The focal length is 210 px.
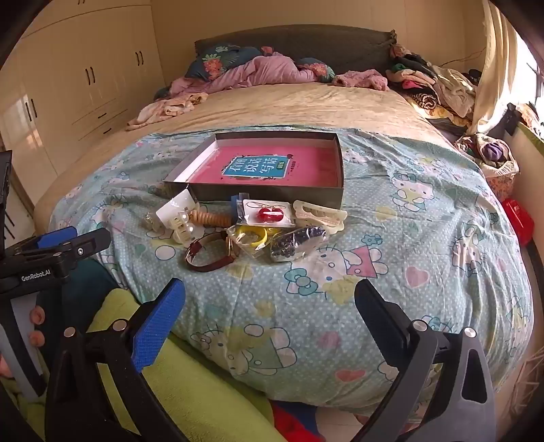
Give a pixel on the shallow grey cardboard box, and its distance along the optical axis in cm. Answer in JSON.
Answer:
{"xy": [272, 196], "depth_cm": 29.9}

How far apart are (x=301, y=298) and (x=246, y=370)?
0.11m

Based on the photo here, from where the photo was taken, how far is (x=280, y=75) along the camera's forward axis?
1.27 m

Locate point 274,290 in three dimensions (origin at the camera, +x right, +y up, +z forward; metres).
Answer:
(0.005, -0.075, 0.225)

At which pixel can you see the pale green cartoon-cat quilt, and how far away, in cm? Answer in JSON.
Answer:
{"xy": [391, 272], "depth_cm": 21.3}

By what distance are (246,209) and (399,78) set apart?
175.8 centimetres

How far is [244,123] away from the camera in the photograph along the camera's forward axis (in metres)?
0.62

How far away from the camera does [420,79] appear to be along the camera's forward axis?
97.9 centimetres

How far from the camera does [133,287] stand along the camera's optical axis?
252 millimetres

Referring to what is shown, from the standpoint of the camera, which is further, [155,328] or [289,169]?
[289,169]

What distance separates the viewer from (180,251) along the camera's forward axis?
0.28 meters

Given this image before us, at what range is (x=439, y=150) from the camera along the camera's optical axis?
404 mm

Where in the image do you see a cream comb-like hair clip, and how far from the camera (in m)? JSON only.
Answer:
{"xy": [320, 210], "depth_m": 0.274}

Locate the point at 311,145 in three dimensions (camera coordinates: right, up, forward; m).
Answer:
(0.095, 0.178, 0.449)

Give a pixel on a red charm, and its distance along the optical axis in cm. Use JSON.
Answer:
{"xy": [270, 214], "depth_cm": 25.5}

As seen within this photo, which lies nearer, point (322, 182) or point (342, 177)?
point (342, 177)

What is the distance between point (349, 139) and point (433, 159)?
0.783ft

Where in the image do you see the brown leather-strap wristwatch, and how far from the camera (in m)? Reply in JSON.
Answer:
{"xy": [209, 253], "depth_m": 0.269}

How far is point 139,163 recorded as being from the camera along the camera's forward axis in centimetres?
49.2

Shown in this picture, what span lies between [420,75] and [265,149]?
1.60m

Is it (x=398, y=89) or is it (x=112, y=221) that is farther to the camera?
(x=398, y=89)

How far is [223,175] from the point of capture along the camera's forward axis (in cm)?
38.7
